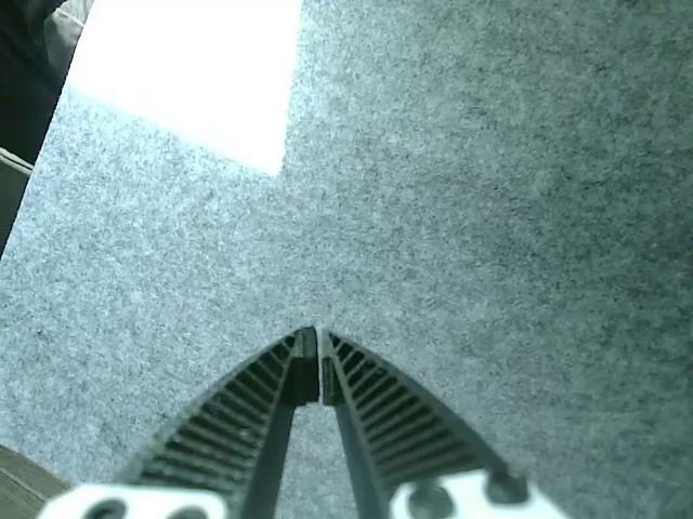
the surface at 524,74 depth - 24 centimetres.
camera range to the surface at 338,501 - 26 centimetres.
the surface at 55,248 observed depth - 29 centimetres.
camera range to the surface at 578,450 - 24 centimetres.
